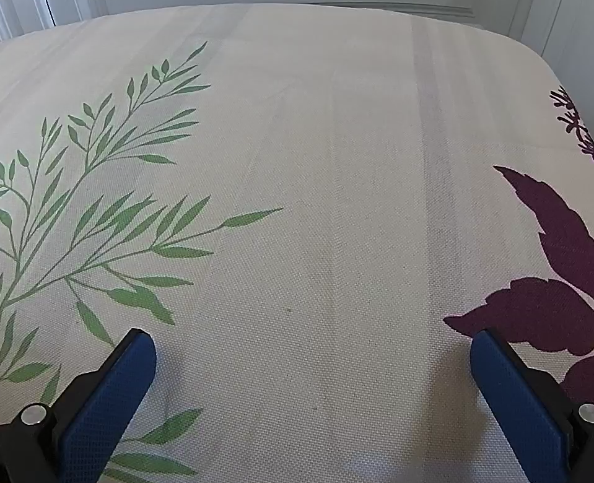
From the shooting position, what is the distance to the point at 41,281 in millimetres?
125

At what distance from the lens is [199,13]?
0.822 feet

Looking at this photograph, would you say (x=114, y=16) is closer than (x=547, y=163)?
No

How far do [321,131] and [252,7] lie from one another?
162 millimetres

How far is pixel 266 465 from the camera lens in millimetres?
92

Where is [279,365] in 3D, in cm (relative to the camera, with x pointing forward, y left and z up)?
(10.9, 0.5, -3.6)

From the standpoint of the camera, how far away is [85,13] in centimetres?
43.5

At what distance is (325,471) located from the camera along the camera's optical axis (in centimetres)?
9.1

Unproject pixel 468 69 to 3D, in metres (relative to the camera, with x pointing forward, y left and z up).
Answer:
(0.198, -0.103, 0.104)

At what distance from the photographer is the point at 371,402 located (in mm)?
102

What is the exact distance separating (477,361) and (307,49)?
0.192m

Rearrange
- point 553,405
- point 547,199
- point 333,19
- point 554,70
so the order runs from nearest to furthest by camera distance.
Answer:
point 553,405
point 547,199
point 333,19
point 554,70

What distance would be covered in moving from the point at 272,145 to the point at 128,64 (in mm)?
134

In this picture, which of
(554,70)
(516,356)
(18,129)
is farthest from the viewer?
(554,70)

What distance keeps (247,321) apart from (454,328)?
0.065 m

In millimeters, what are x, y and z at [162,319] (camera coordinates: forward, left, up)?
(117, 44, -26)

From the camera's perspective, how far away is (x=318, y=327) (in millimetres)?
115

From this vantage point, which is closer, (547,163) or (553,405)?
(553,405)

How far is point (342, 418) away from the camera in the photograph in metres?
0.099

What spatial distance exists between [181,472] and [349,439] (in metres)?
0.049

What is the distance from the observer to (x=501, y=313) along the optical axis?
0.373ft

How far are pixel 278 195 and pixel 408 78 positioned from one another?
0.108 meters
